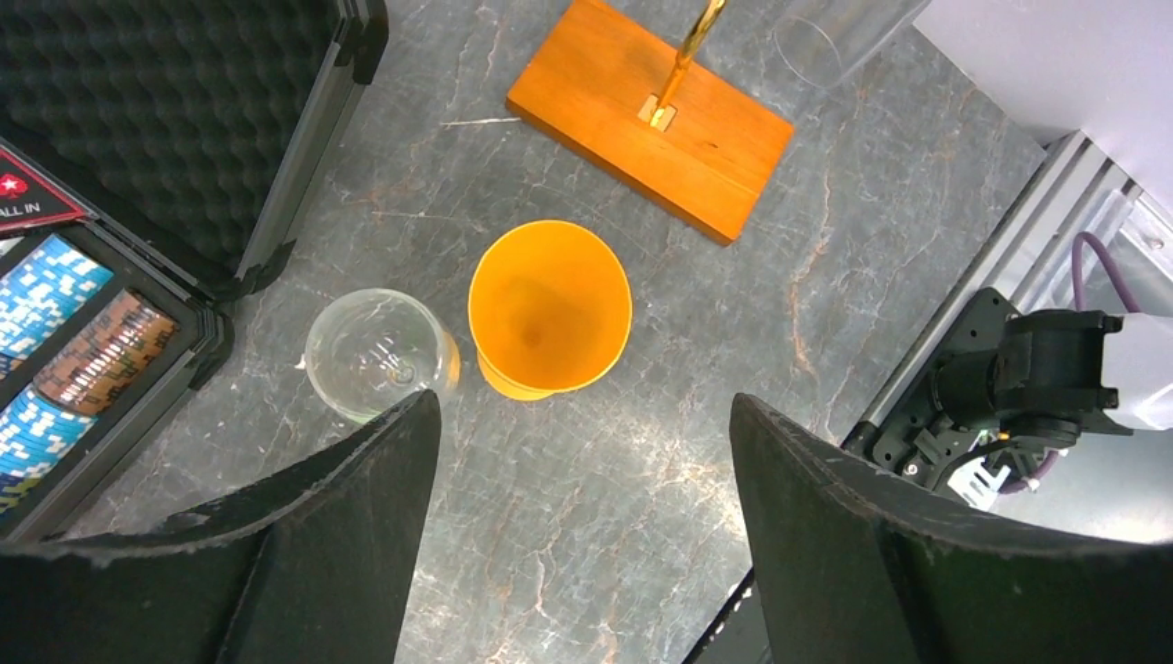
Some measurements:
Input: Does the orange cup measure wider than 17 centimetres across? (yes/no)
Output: no
